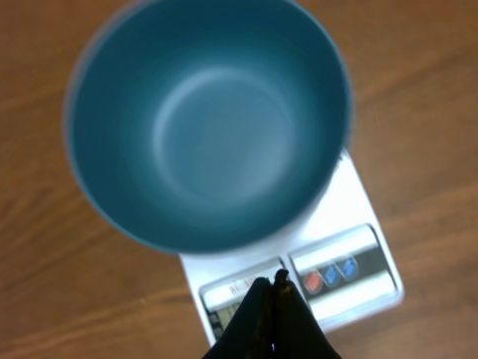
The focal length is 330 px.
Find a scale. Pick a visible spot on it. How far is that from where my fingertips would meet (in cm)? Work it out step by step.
Where the fingertips would meet: at (274, 294), depth ≈ 9.5 cm
Scale: at (331, 249), depth ≈ 24.5 cm
Ahead = object depth - fingertip depth = 24.5 - 9.5 = 15.0 cm
Right of the fingertips ≈ 4.1 cm
Down from the fingertips ≈ 1.9 cm
Straight-line distance = sqrt(ahead^2 + right^2 + down^2) = sqrt(15.0^2 + 4.1^2 + 1.9^2) = 15.7 cm
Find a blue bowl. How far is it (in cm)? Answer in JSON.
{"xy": [209, 103], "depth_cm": 24.8}
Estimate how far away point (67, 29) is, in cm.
32.0
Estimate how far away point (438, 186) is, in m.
0.27
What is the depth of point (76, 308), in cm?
26.8
